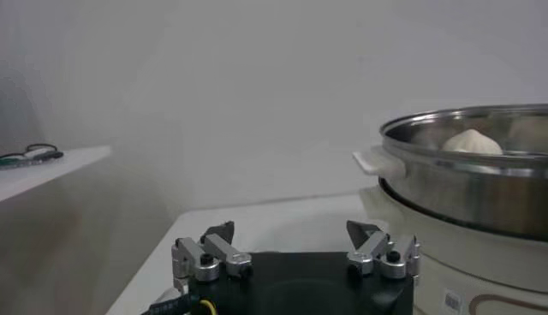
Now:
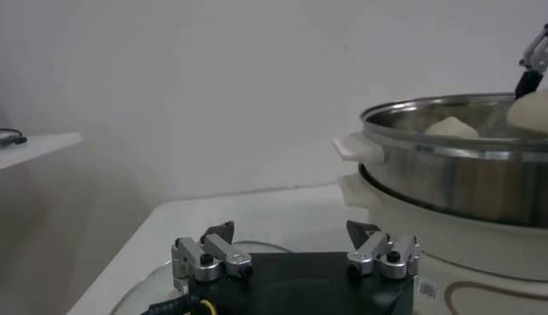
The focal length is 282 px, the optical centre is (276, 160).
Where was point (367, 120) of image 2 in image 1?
[387, 133]
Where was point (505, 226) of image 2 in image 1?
[530, 241]
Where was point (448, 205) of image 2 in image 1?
[471, 220]
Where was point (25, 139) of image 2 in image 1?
[61, 154]
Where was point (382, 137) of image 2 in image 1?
[402, 152]
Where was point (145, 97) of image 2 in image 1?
[170, 111]
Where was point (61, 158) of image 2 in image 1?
[90, 170]
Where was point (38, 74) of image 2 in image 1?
[73, 92]
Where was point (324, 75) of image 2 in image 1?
[342, 87]
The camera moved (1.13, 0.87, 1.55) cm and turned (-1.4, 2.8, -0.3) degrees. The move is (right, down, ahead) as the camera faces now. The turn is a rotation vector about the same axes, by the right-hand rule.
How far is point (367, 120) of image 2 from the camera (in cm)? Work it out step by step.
In image 1: (387, 133)
Lens distortion: small
Corrected for the turn = (387, 133) rotated by (1.4, -2.8, 0.3) degrees = (372, 127)
Disparity in y = 127 - 120 = 7 px, too small to triangulate
Depth ≈ 38.4 cm
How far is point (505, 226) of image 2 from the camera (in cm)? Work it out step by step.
In image 1: (530, 241)
Lens distortion: small
Corrected for the turn = (530, 241) rotated by (1.4, -2.8, 0.3) degrees = (504, 232)
Disparity in y = 232 - 226 = 6 px, too small to triangulate
Depth ≈ 22.5 cm
